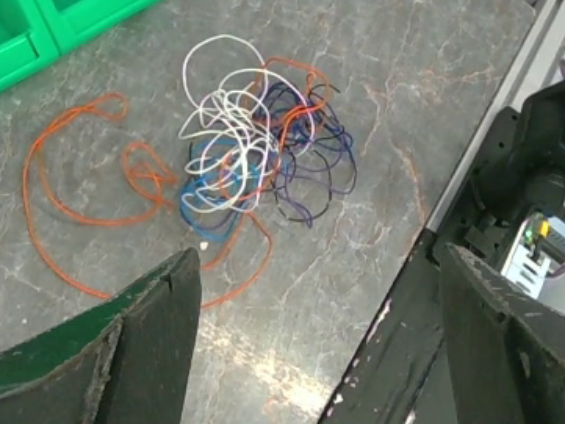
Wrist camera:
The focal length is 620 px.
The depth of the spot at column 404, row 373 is 0.51 meters.
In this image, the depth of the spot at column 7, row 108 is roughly 0.48 meters.
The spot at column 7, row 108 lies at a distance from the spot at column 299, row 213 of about 0.24 meters.
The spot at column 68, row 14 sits 0.46 meters from the camera.
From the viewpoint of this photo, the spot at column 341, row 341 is 0.50 meters away.
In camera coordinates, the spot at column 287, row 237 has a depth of 0.52 meters.
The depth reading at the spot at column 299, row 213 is 0.52 meters.
